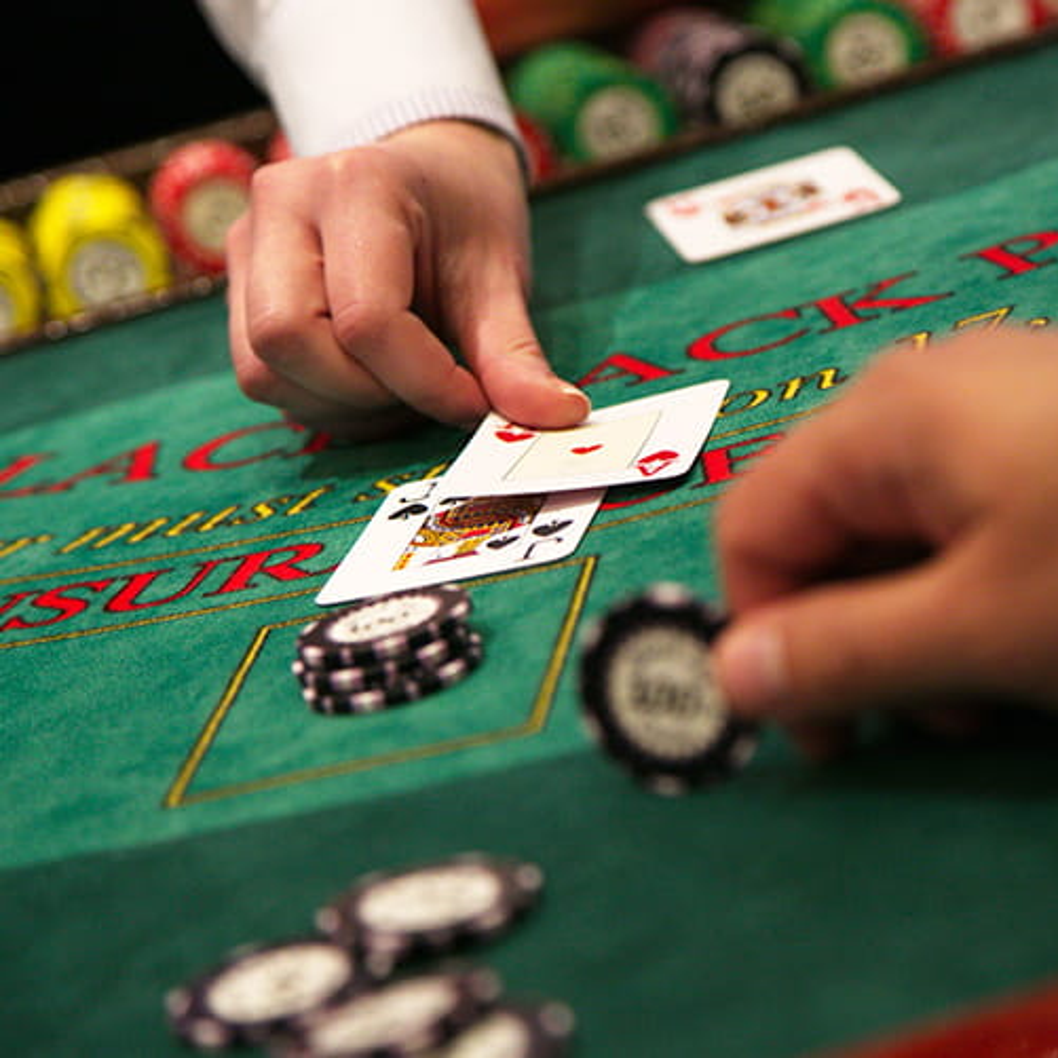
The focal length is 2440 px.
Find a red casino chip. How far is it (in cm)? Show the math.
Position in the image: (201, 199)
Edges: (189, 265), (214, 140)
Size in pixels = √((214 - 189)² + (265 - 140)²) = 127 px
True size ≈ 3.6 cm
Depth = focal length × true size / size in pixels = 2440 × 3.6 / 127 = 69.2 cm
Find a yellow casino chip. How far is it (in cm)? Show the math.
Position in the image: (96, 243)
Edges: (55, 180), (131, 296)
Size in pixels = √((131 - 55)² + (296 - 180)²) = 139 px
True size ≈ 3.8 cm
Depth = focal length × true size / size in pixels = 2440 × 3.8 / 139 = 66.7 cm
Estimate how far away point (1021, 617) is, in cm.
32.8
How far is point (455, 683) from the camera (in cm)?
38.5
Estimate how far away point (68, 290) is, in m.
0.663
